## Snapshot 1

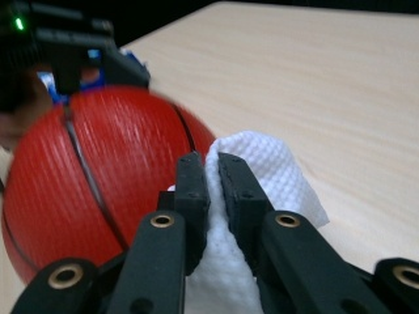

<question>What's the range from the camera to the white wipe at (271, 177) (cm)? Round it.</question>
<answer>12 centimetres</answer>
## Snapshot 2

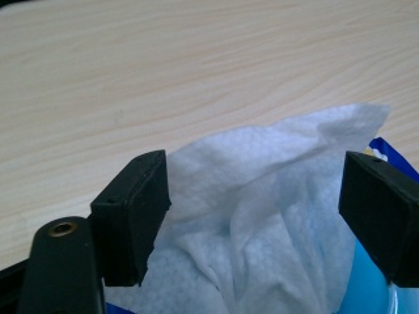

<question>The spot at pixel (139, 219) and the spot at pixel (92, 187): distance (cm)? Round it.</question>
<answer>16 centimetres</answer>
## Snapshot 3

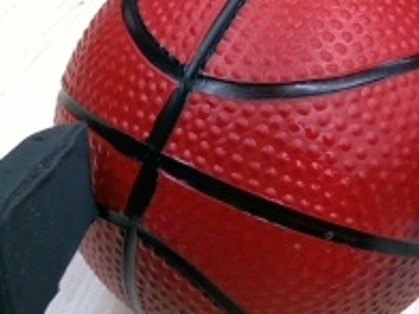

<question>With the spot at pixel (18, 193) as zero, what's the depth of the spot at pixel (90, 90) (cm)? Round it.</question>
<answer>3 centimetres</answer>
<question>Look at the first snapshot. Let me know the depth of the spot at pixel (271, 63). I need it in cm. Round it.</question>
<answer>38 centimetres</answer>
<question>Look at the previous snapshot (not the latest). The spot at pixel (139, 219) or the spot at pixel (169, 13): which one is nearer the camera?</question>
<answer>The spot at pixel (139, 219)</answer>
